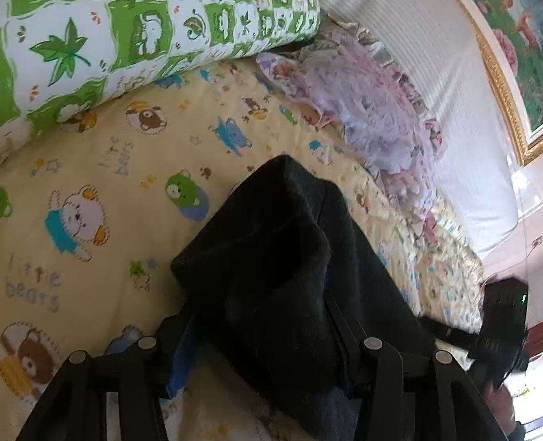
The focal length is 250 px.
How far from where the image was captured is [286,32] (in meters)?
0.272

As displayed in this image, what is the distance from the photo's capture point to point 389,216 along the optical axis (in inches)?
13.12

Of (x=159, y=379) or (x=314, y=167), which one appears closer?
(x=159, y=379)

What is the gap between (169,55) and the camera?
4.77 inches

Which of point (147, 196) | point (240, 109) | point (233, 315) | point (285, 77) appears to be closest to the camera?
point (233, 315)

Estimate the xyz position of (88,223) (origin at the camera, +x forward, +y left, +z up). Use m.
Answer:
(0.089, 0.080, -0.001)

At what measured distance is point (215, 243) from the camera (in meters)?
0.111

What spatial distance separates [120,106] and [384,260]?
29.9 centimetres

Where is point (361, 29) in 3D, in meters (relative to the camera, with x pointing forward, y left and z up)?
(0.365, -0.182, 0.379)

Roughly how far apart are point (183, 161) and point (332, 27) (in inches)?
16.48

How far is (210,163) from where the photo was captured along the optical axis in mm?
157

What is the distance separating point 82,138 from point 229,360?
0.137 metres

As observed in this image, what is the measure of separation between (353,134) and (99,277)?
0.357 m

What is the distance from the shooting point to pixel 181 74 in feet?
0.602

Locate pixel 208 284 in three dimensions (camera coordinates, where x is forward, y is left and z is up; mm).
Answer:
(98, 25, -26)

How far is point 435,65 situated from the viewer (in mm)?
383

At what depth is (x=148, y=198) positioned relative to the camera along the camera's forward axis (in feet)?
0.381

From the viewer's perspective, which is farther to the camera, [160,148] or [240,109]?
[240,109]

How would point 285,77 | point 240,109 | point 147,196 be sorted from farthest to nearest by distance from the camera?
point 285,77
point 240,109
point 147,196

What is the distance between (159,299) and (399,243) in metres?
0.319

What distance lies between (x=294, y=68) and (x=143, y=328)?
351 millimetres

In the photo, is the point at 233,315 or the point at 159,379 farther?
the point at 233,315

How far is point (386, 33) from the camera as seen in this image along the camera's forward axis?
361 millimetres
